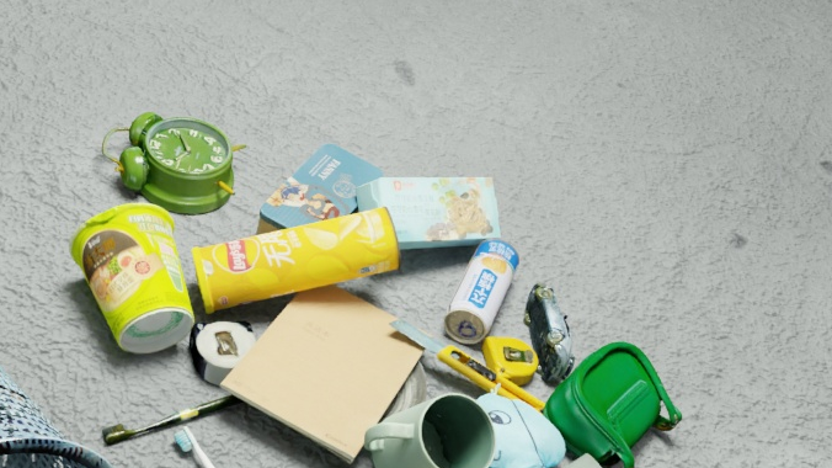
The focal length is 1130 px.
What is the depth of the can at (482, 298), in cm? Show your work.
Edges: (504, 241), (459, 342)
Physical size parallel to the image plane ~ 12.6 cm
Size in the image = sqrt((504 - 459)**2 + (342 - 241)**2) = 111 px
Depth = focal length * physical size / size in the image = 1130 * 12.6 / 111 = 128.3 cm
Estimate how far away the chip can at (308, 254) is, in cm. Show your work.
Edges: (197, 282), (395, 235)
Physical size parallel to the image plane ~ 21.6 cm
Size in the image = sqrt((395 - 197)**2 + (282 - 235)**2) = 204 px
Depth = focal length * physical size / size in the image = 1130 * 21.6 / 204 = 119.6 cm
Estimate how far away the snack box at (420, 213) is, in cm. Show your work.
Edges: (358, 209), (497, 209)
Physical size parallel to the image plane ~ 16.1 cm
Size in the image = 497 - 358 = 139 px
Depth = focal length * physical size / size in the image = 1130 * 16.1 / 139 = 130.9 cm
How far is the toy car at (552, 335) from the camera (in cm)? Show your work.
Edges: (534, 286), (564, 379)
Physical size parallel to the image plane ~ 11.0 cm
Size in the image = sqrt((564 - 534)**2 + (379 - 286)**2) = 98 px
Depth = focal length * physical size / size in the image = 1130 * 11.0 / 98 = 126.8 cm
